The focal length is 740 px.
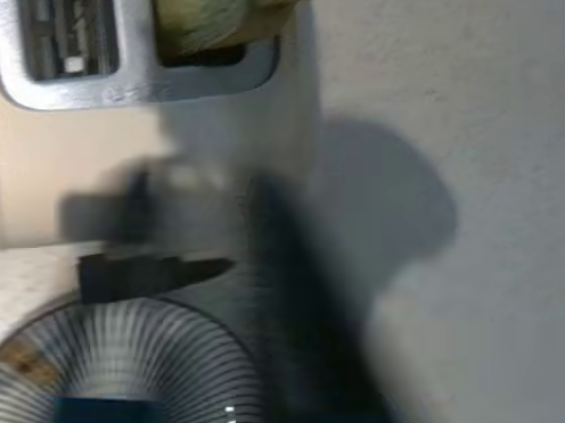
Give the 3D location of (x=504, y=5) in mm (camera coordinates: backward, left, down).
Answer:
(-475, -128, -123)

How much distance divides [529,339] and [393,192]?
128 mm

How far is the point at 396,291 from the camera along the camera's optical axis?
0.459 meters

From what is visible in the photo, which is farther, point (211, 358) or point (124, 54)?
point (211, 358)

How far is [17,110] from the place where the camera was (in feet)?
0.669

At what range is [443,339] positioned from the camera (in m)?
0.470

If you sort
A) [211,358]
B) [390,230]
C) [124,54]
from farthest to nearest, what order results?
[390,230] → [211,358] → [124,54]

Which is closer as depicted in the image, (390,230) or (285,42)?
(285,42)

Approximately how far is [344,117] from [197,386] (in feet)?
0.594

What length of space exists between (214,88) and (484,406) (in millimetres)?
337

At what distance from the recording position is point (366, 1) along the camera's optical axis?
44.3 cm

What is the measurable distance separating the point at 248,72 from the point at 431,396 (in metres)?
0.308

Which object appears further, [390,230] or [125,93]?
[390,230]

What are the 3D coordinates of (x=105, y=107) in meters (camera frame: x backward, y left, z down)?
(-0.209, 0.051, -0.030)

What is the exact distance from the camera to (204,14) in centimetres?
20.0

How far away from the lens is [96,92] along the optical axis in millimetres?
206

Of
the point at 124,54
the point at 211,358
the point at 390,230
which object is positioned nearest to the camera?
the point at 124,54

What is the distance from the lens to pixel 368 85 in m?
0.447

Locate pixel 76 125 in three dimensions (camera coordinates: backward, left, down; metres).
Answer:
(-0.209, 0.060, -0.025)

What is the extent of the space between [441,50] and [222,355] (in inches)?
9.01

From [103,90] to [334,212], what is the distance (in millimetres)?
251

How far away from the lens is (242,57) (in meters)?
0.220

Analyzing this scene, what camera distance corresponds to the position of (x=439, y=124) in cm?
46.5
